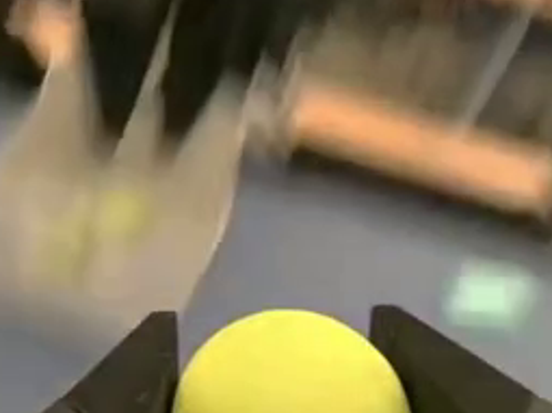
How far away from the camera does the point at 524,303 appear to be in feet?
1.814

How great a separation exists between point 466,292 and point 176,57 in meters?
0.277

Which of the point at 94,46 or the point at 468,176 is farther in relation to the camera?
the point at 468,176

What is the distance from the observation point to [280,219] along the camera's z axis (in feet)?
1.774

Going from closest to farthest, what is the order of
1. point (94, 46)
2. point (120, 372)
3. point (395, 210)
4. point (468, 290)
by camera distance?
point (120, 372) → point (94, 46) → point (468, 290) → point (395, 210)

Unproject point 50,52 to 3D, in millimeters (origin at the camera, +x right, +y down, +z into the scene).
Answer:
(-182, -124, 550)

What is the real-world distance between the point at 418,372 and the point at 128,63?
28.7 cm

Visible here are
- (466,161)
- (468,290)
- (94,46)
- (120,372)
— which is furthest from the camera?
(466,161)

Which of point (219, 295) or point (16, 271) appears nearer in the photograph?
point (16, 271)

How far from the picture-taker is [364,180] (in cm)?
60.3

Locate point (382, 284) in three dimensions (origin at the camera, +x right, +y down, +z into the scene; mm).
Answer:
(75, 57, 519)

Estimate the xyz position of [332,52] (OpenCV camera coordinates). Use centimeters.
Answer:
(24.4, -69.7, 324.9)

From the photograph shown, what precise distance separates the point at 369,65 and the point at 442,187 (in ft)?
8.895

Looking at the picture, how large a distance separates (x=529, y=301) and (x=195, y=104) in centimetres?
32.2

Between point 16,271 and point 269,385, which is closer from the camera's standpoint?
point 269,385

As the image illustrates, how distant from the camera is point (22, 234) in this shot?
1.129 ft

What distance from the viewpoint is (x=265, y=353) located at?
0.083 meters

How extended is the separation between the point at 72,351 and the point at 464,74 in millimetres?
3305

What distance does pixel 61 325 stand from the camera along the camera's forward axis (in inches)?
14.58

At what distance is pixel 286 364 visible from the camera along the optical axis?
3.26 inches

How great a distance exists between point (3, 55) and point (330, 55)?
9.047 feet

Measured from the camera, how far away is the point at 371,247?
1.816 ft

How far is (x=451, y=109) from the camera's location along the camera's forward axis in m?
2.799
